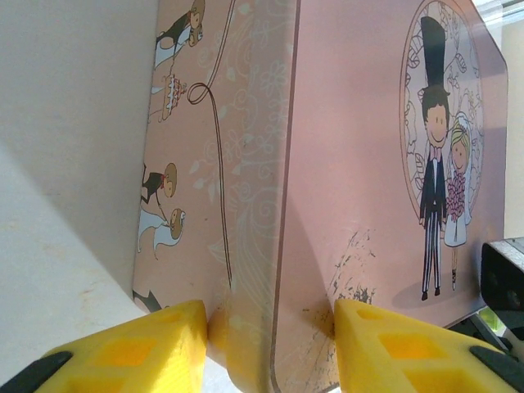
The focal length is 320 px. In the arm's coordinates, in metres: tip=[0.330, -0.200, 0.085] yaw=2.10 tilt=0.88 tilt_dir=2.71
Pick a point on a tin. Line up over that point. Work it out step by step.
Tin: at (360, 164)
Going straight down, the gripper lands at: (267, 315)
Error right in the picture ≈ 0.029 m
Error up in the picture ≈ 0.044 m
Picture right, in the arm's axes = (cos(yaw), sin(yaw)) = (cos(2.10), sin(2.10)) = (-0.505, 0.863)
Picture up, in the arm's axes = (-sin(yaw), cos(yaw)) = (-0.863, -0.505)
Move = error right × picture right + error up × picture up = 0.029 × (-0.505, 0.863) + 0.044 × (-0.863, -0.505) = (-0.053, 0.003) m
Target = tip + move = (0.330, -0.200) + (-0.053, 0.003) = (0.277, -0.197) m
Distance to move = √((-0.053)² + 0.003²) = 0.053 m
Lined up before moving (within 0.02 m)? 0.053 ≥ 0.02, so no
